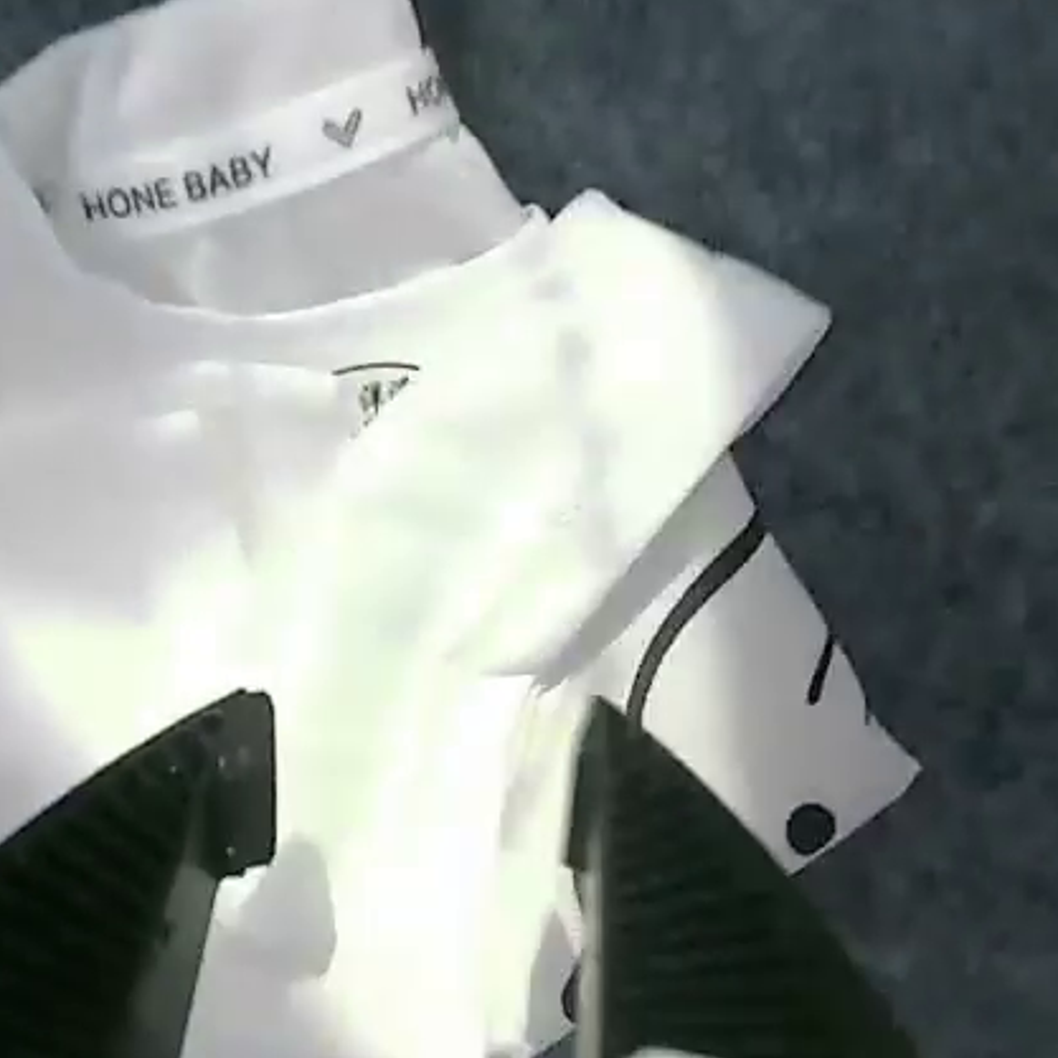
The width across the small white tag @ (323, 135) works out to 1 centimeter.
